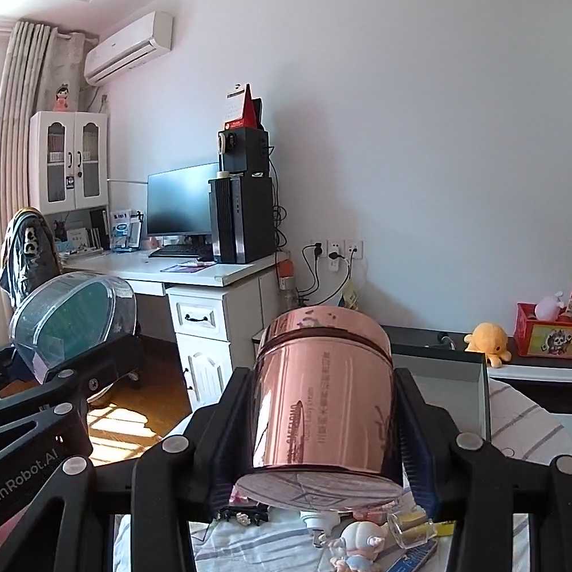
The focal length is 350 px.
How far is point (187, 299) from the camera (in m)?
1.34
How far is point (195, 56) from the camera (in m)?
1.68
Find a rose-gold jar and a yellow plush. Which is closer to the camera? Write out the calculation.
Rose-gold jar: at (324, 366), depth ≈ 9.6 cm
Yellow plush: at (489, 337), depth ≈ 120.6 cm
Depths: 9.6 < 120.6
Closer: rose-gold jar
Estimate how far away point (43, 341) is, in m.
0.13
